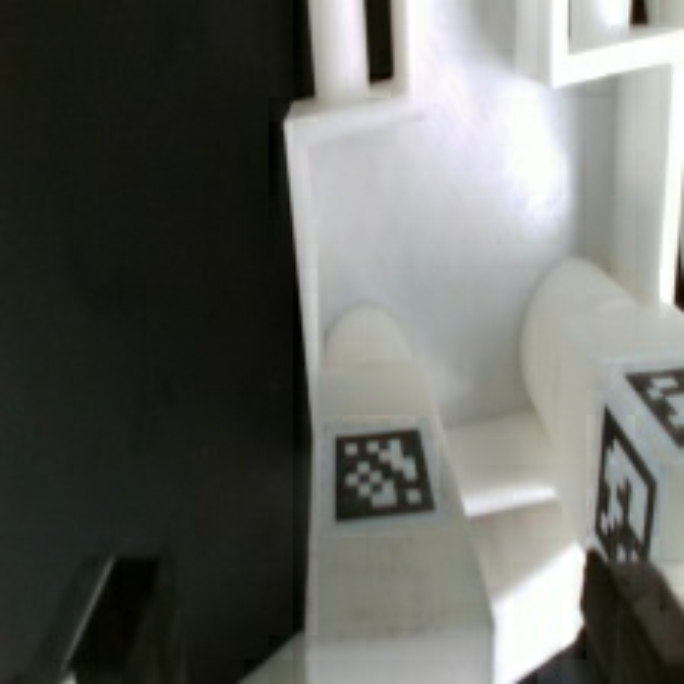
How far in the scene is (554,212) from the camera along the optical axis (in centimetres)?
14.8

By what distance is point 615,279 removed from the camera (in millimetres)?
148

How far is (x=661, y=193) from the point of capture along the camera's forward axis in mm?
127

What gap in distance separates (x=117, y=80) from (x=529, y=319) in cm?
13.1

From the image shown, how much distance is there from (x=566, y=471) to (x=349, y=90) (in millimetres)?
81

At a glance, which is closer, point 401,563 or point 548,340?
point 401,563

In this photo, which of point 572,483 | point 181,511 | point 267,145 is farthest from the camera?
point 181,511

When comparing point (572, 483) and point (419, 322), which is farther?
point (419, 322)

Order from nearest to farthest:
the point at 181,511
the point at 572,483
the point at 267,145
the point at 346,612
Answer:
the point at 346,612, the point at 572,483, the point at 267,145, the point at 181,511

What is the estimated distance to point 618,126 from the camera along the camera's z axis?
142mm

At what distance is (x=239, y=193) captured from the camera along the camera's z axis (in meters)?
0.151

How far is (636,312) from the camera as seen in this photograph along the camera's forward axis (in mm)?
124

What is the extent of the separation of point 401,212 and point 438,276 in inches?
0.65

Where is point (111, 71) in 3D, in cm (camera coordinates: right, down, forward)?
(-7.0, -4.4, 14.3)

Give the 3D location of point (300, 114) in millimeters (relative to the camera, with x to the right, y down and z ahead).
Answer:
(-12, -32, 124)

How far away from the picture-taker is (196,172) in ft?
0.492

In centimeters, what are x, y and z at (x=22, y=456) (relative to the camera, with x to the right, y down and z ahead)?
(-11.2, 2.3, 16.7)

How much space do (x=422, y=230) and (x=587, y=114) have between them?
5.1 cm

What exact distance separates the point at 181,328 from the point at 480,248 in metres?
0.097

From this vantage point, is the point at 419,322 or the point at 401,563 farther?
the point at 419,322

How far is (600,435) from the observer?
112 millimetres

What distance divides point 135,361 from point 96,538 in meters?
0.043

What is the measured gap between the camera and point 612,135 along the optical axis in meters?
0.143
